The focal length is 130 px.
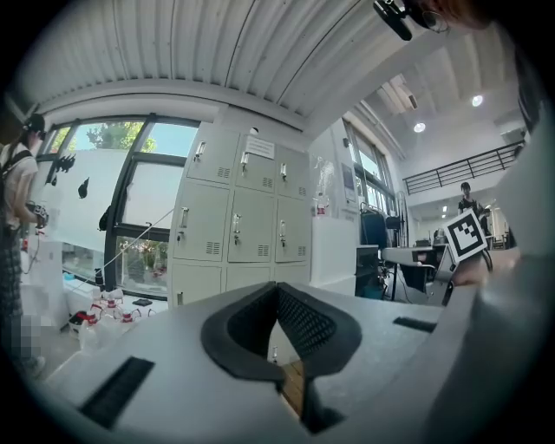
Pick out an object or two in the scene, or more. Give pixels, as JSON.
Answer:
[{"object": "person", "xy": [14, 217]}]

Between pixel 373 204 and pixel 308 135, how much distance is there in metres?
2.647

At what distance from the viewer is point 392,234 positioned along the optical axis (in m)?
2.030

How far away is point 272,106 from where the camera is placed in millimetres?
1465

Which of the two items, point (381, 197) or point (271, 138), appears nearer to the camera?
point (271, 138)

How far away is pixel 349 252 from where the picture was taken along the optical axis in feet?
3.470

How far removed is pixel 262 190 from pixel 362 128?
4.958 metres

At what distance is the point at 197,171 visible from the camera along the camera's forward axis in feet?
2.228

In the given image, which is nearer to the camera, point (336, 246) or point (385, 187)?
point (336, 246)

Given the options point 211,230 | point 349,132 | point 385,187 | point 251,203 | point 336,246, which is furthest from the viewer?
point 385,187

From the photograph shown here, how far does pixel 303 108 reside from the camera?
1.542m

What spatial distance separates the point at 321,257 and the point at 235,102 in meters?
1.975

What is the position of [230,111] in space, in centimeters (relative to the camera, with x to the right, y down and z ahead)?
(-56.4, -134.3, 131.9)

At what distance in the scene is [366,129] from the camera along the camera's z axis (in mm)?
3459

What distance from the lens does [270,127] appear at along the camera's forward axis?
1.537 metres

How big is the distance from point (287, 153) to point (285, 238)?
2.165ft

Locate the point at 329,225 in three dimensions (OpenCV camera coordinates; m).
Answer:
(0.420, 0.057, 0.980)

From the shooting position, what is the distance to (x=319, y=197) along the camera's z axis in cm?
109.6
